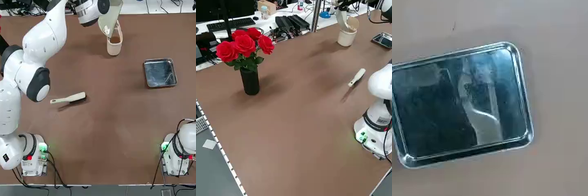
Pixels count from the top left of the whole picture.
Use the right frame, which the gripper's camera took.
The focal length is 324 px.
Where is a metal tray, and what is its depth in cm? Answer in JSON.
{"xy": [457, 104], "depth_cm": 61.5}
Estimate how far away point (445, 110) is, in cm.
61.7
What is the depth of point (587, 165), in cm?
64.2
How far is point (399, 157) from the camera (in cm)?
63.0
